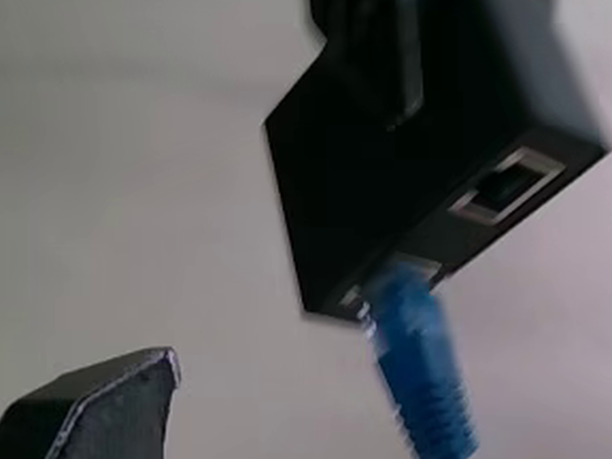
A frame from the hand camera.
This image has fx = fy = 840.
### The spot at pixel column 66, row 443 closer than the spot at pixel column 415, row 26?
yes

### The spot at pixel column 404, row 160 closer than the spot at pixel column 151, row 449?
no

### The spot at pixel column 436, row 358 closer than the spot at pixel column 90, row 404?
no

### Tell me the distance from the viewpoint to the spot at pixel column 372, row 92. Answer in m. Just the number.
0.129

